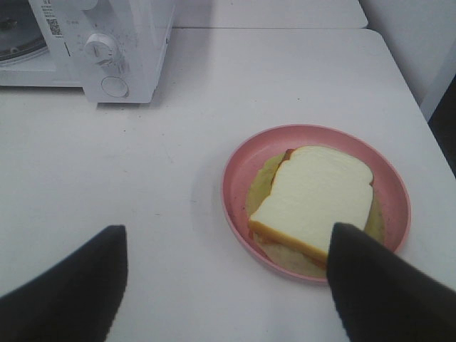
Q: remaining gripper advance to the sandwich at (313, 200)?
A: Approximately 0.223 metres.
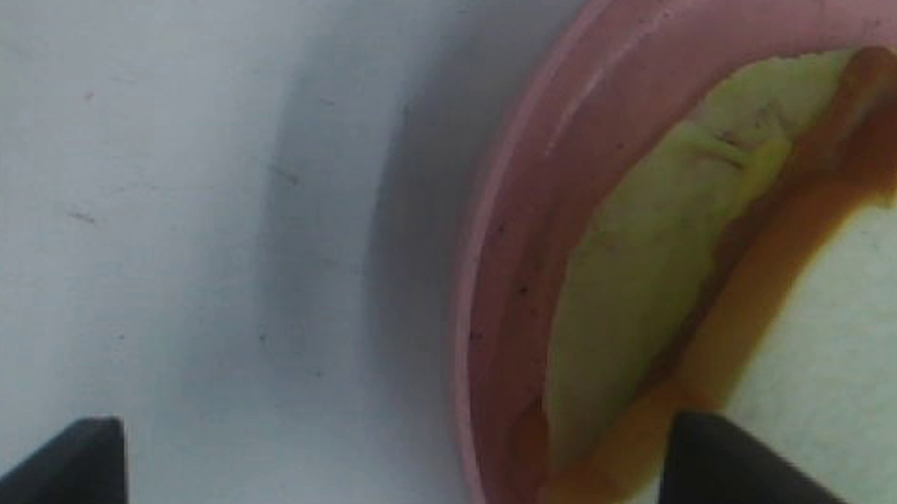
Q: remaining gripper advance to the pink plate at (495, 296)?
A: Approximately 0.095 metres.
